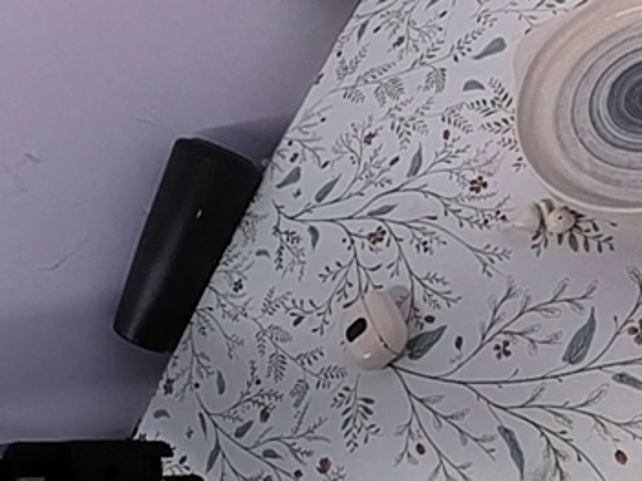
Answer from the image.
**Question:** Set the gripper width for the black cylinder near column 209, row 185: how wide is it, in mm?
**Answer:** About 81 mm.

